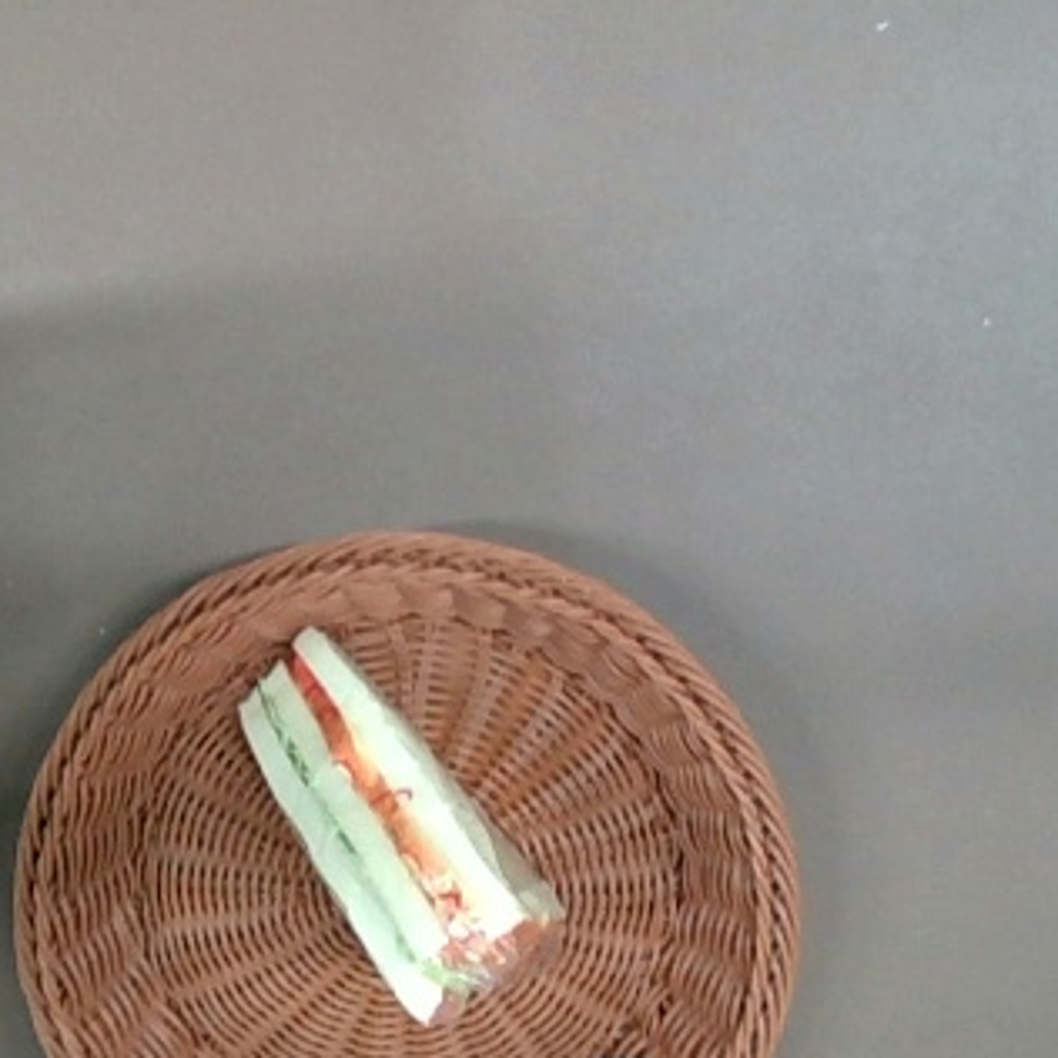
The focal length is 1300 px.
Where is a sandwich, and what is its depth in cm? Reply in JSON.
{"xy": [450, 912], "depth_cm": 41.2}
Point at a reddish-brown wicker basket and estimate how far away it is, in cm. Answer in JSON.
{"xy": [219, 1029], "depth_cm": 53.4}
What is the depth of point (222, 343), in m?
0.514
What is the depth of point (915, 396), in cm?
50.8
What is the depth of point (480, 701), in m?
0.511
